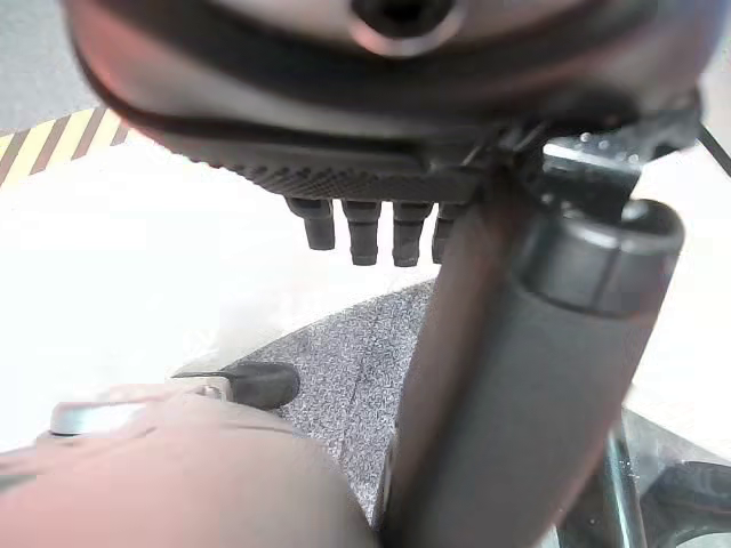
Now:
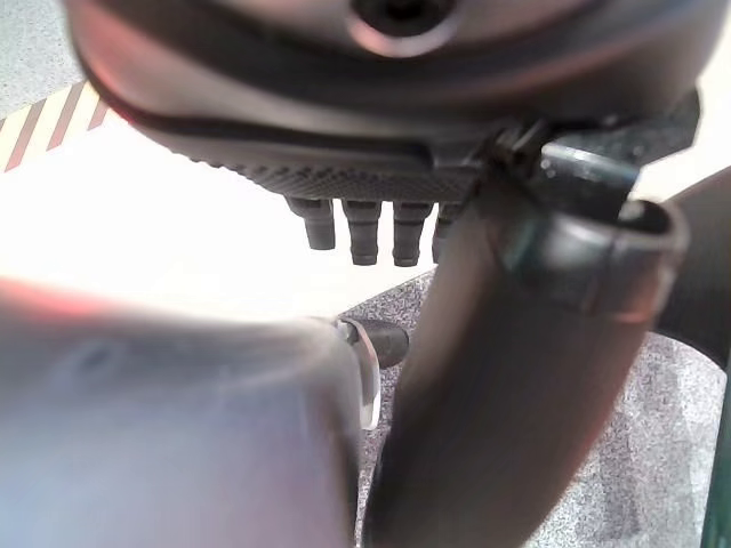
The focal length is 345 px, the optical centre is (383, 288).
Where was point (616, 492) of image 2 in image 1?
hidden
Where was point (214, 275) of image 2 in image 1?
[113, 332]
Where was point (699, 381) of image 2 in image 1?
hidden
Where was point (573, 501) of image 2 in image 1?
hidden
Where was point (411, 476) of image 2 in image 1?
on the gripper
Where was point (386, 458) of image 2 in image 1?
on the gripper
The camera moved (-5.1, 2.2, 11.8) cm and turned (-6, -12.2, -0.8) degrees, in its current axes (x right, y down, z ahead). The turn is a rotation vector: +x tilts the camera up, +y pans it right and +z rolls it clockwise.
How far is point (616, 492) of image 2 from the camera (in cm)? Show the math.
Match in image 1: hidden, so can't triangulate
Depth ≈ 52.3 cm
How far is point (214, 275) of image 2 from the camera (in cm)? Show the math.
Match in image 1: (113, 332)
Lens distortion: small
Without the rotation = (113, 332) rotated by (6, 12.2, 0.8) degrees = (217, 290)
Shift in y = 290 − 275 = 15 px
Pixels from centre = 290 − 288 = 2 px
Depth = (focal length × move down − pixels from centre × move ahead) / shift = (345 × 2.2 − 2 × 11.8) / 15 = (759 − 23.6) / 15 = 735.4 / 15 = 49.0 cm
